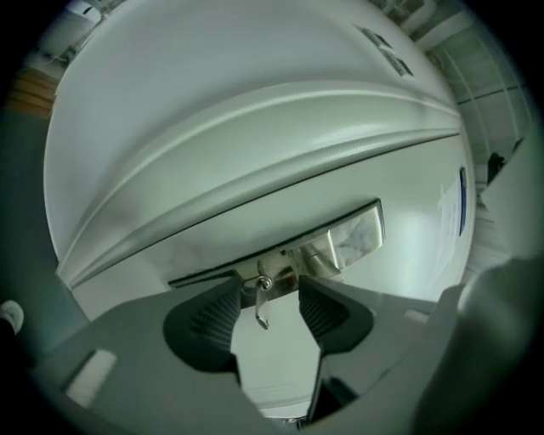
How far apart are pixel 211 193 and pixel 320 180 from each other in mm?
127

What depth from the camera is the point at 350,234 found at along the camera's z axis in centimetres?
14.7

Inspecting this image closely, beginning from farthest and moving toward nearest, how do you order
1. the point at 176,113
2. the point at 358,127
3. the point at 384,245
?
1. the point at 384,245
2. the point at 358,127
3. the point at 176,113

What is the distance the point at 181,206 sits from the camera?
0.14 meters

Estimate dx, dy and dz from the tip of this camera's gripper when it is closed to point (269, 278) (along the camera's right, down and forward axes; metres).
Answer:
(-0.012, 0.018, 0.033)

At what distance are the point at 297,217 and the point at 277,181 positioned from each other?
47 mm

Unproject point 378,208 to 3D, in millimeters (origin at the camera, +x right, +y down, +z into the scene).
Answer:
(149, -12, 151)

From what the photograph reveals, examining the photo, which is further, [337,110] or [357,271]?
[357,271]

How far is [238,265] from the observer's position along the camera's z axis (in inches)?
5.54

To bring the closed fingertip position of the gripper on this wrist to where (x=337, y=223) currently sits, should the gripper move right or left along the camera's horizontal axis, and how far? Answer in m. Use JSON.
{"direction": "right", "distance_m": 0.070}

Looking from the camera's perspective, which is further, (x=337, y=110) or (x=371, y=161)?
(x=371, y=161)

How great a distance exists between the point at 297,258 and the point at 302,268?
0.01m

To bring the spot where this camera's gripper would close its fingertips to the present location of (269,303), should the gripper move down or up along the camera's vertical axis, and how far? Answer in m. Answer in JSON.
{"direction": "down", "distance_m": 0.072}

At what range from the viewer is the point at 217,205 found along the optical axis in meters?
0.14

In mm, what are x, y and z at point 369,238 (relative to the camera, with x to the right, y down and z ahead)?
(133, 29, 151)

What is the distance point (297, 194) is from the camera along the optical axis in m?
0.14

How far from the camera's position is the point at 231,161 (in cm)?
12.7

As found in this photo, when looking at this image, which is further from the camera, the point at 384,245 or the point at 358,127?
the point at 384,245

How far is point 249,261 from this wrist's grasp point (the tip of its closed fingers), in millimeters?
48

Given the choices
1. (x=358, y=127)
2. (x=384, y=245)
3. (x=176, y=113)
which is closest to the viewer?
(x=176, y=113)

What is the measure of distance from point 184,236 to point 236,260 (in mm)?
71

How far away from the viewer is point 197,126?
0.10 meters

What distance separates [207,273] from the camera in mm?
141

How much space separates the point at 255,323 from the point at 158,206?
220mm

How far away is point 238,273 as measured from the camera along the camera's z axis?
0.14 metres

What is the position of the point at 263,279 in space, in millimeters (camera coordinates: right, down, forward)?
(-11, 73, 142)

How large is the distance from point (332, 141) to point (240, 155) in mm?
112
